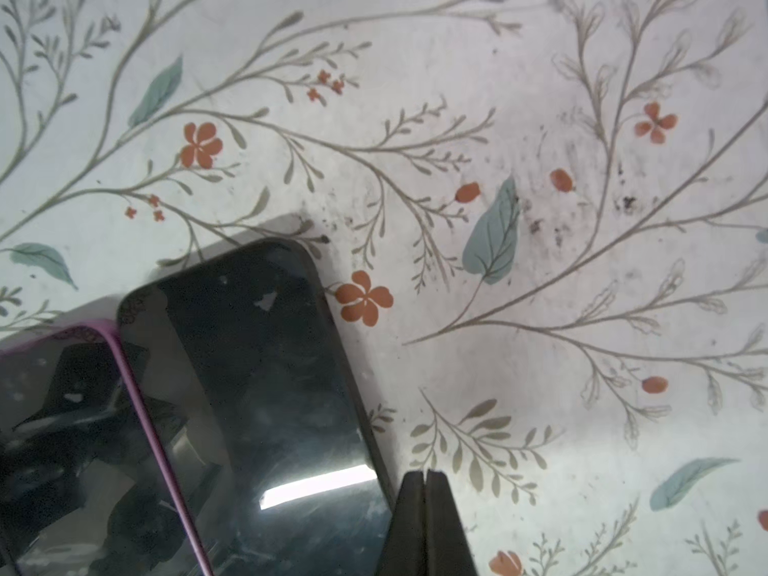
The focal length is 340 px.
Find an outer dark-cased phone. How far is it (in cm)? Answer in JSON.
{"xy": [231, 325], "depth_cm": 11.2}
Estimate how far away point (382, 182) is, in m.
0.12
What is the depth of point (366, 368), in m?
0.12
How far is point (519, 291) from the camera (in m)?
0.12
